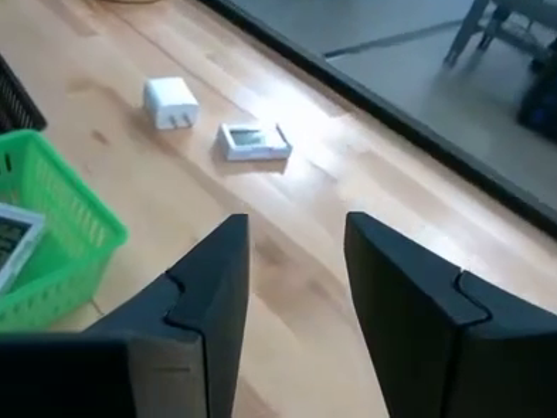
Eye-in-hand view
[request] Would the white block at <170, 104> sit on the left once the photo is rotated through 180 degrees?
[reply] no
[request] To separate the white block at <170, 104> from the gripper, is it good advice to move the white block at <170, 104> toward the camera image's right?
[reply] no
